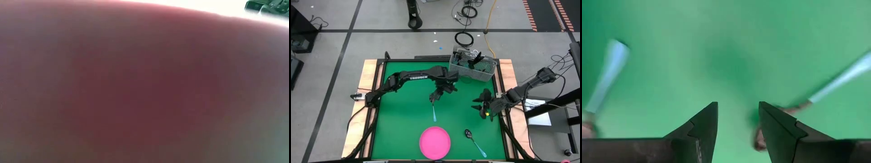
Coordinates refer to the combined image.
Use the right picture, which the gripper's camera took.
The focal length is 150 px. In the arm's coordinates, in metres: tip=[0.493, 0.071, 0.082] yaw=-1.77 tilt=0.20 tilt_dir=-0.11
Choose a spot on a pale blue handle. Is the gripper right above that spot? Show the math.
Pale blue handle: at (846, 77)
Going straight down, the gripper lands at: (737, 88)
Gap right in the image ≈ 0.138 m
Gap up in the image ≈ 0.014 m
Image right, in the arm's axes = (cos(yaw), sin(yaw)) = (cos(-1.77), sin(-1.77)) = (-0.198, -0.980)
Image up, in the arm's axes = (-sin(yaw), cos(yaw)) = (0.980, -0.198)
Move = gap right × image right + gap up × image up = 0.138 × (-0.198, -0.980) + 0.014 × (0.980, -0.198) = (-0.014, -0.138) m
Goal = tip + move = (0.493, 0.071) + (-0.014, -0.138) = (0.479, -0.067) m
Distance to move = √((-0.014)² + (-0.138)²) = 0.139 m
Lined up (within 0.02 m)? 0.139 ≥ 0.02, so no
